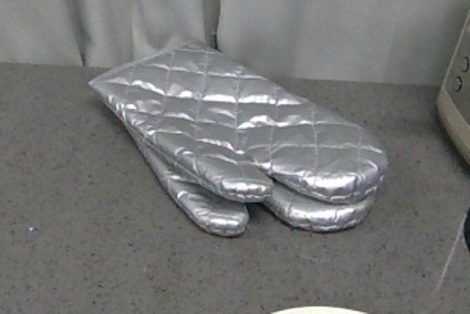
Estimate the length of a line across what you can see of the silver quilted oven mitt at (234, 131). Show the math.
Actual size ~ 26.7 cm
Endpoints: (115, 69), (364, 200)
Size in pixels = sqrt((364 - 115)**2 + (200 - 69)**2) = 281 px
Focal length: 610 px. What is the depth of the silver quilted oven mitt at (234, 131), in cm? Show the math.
Depth = focal length * actual size / size in pixels = 610 * 26.7 / 281 = 58.0 cm
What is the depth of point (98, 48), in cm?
68.9
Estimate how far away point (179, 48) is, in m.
0.657
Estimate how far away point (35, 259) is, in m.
0.459
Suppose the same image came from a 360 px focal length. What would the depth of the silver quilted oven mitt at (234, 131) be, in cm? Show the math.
Depth = focal length * actual size / size in pixels = 360 * 26.7 / 281 = 34.2 cm
